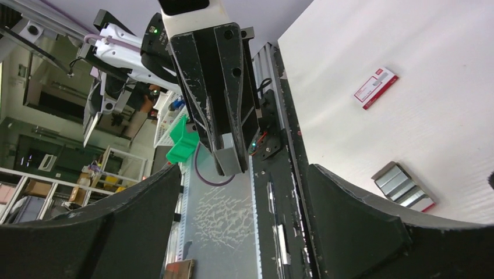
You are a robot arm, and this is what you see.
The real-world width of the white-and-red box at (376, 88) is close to 0.036 meters.
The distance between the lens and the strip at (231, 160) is 0.182 meters.
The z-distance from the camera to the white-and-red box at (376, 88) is 0.405 meters.
